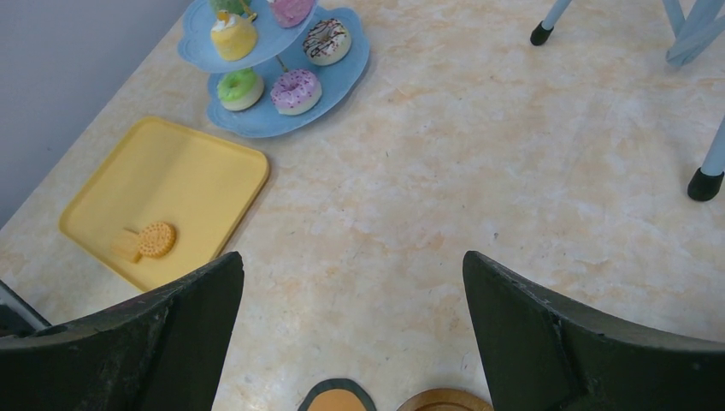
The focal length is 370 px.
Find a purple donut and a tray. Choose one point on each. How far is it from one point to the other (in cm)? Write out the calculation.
Purple donut: at (295, 86), depth ≈ 49.0 cm
Tray: at (179, 177), depth ≈ 52.5 cm
Offset in the image plane ≈ 20.8 cm
Depth offset = 52.5 - 49.0 = 3.5 cm
Straight-line distance = sqrt(offset in the image plane^2 + depth offset^2) = sqrt(20.8^2 + 3.5^2) = 21.1 cm
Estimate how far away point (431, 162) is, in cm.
41.5
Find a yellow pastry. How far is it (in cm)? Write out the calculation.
Location: (232, 30)
Opposite edges: (211, 30), (254, 46)
Size in the image = sqrt((254 - 211)^2 + (46 - 30)^2) = 46 px
Actual size ≈ 5.2 cm
Distance from the camera = focal length * actual size / size in the image = 370 * 5.2 / 46 = 41.8 cm
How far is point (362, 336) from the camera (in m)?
0.350
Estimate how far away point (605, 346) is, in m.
0.064
